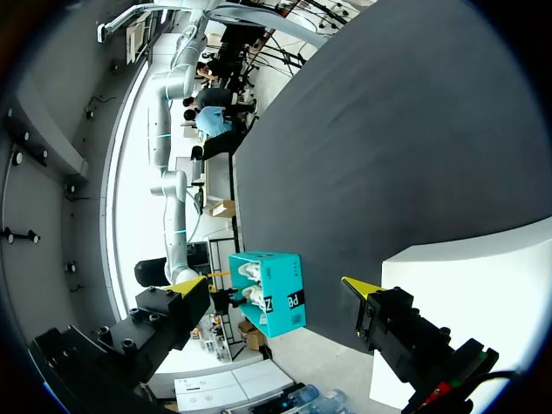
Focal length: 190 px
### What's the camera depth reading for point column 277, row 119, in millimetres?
approx. 729 mm

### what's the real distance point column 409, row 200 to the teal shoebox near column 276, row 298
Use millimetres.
approx. 484 mm

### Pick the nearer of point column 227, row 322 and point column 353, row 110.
point column 353, row 110

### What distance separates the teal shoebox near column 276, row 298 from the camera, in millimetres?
approx. 553 mm

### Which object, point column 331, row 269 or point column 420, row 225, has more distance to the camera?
point column 331, row 269

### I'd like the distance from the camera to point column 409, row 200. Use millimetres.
approx. 299 mm

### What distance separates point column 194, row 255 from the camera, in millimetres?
approx. 2526 mm

